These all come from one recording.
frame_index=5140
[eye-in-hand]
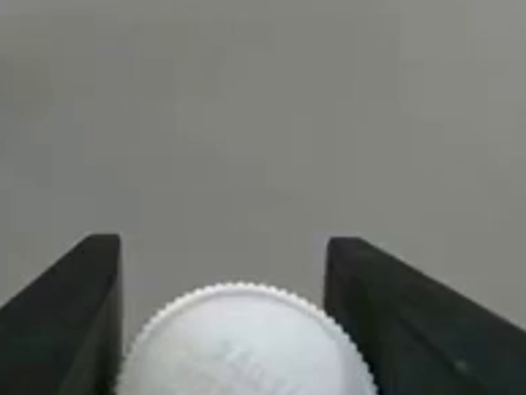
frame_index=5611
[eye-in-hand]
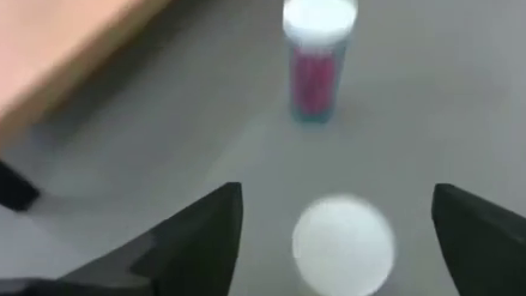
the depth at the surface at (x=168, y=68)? 210 mm
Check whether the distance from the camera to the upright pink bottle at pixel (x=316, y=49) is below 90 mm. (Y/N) N
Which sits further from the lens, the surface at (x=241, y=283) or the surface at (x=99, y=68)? the surface at (x=99, y=68)
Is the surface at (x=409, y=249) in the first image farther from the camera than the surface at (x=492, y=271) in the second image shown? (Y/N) Y
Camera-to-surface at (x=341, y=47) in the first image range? 194 mm
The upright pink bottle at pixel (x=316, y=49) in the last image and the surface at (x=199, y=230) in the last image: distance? 92 mm
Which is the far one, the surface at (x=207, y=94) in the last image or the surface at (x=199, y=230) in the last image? the surface at (x=207, y=94) in the last image
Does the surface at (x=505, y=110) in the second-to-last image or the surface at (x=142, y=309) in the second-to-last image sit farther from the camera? the surface at (x=505, y=110) in the second-to-last image
